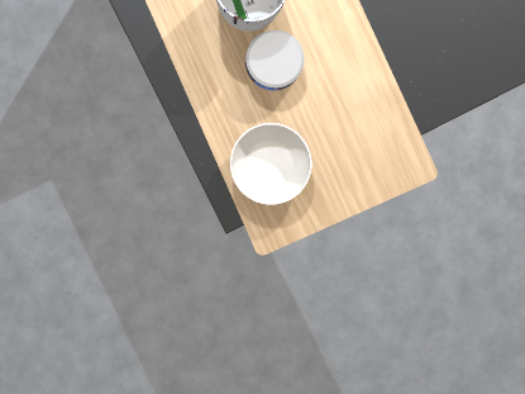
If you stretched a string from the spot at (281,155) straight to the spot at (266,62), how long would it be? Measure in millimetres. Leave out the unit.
139
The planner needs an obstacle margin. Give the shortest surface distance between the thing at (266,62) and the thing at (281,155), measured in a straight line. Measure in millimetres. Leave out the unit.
51
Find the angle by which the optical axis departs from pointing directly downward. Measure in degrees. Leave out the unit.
4
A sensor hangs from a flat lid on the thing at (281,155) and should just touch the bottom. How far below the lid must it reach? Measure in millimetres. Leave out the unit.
28
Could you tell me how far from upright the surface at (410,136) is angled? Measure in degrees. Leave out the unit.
90
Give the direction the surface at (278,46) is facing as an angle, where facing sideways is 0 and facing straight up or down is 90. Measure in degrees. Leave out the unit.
90
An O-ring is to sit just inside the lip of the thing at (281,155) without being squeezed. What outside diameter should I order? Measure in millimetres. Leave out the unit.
114
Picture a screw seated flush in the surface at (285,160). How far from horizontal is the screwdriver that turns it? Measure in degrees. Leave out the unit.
89
